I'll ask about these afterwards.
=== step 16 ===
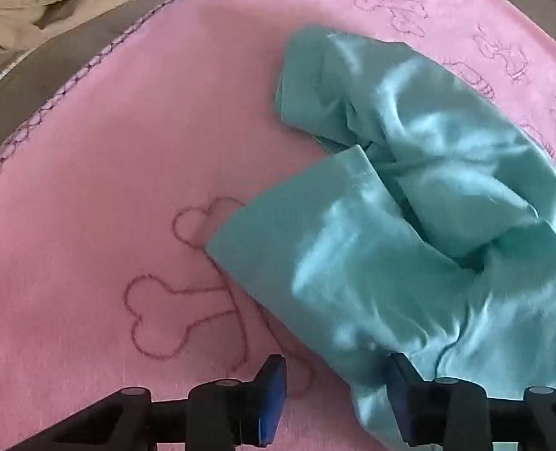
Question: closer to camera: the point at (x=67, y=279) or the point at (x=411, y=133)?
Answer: point at (x=67, y=279)

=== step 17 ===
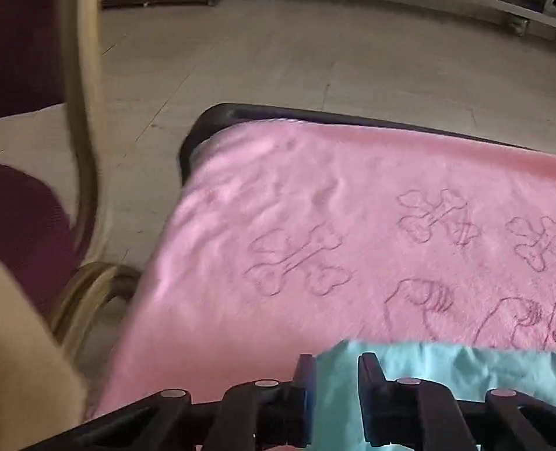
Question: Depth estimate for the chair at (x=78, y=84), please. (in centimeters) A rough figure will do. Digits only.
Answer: 27

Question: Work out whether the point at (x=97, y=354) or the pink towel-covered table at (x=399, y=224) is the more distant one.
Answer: pink towel-covered table at (x=399, y=224)

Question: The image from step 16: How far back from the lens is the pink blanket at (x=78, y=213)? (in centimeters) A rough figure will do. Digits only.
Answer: 16

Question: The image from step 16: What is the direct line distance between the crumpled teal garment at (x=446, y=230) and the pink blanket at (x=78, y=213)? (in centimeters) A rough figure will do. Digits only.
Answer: 15

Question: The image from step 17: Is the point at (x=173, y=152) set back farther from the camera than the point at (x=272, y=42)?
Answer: No

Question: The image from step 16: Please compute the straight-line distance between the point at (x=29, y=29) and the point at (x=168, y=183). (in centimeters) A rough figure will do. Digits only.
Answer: 10

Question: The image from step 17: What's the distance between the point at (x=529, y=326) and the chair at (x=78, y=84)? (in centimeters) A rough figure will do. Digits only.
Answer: 35

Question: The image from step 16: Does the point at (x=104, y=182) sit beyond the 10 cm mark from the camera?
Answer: Yes

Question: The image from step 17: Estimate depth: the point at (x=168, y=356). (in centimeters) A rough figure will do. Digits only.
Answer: 24

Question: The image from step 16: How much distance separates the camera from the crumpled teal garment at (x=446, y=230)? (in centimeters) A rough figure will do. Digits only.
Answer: 16

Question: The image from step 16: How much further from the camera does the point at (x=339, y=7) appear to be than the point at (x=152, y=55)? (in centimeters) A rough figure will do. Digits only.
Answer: 7

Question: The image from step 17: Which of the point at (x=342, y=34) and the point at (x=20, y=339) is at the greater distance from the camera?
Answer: point at (x=342, y=34)

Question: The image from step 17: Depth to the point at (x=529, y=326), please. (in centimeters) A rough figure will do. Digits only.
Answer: 25

